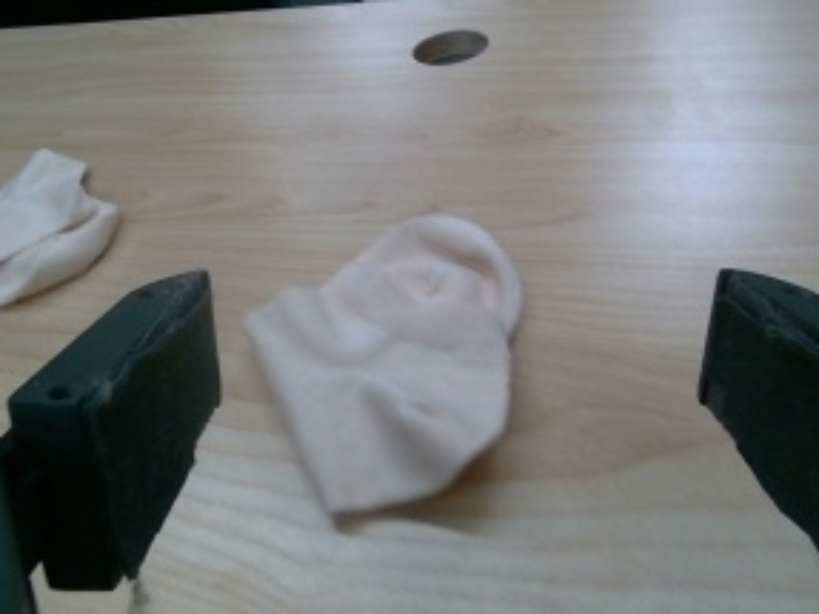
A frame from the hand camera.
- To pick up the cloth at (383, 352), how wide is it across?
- 9.0 centimetres
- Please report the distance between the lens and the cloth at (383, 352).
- 21.0 centimetres
